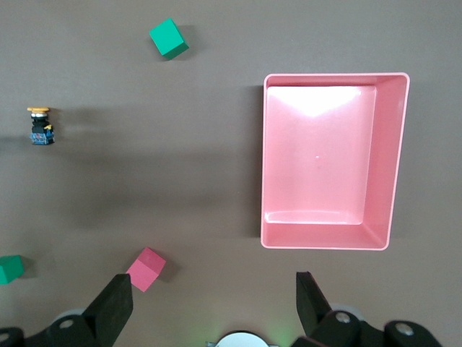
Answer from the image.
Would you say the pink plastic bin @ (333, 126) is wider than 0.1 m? yes
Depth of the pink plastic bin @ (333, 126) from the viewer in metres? 0.578 m
